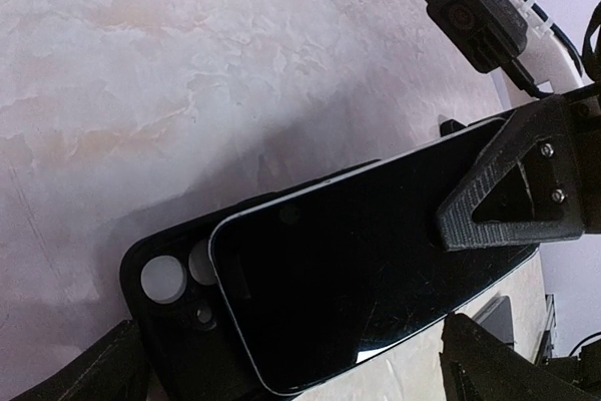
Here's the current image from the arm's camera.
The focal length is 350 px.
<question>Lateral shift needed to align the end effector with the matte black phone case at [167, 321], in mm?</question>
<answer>Left by 40 mm</answer>
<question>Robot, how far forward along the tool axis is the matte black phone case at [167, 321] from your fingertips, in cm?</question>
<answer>0.8 cm</answer>
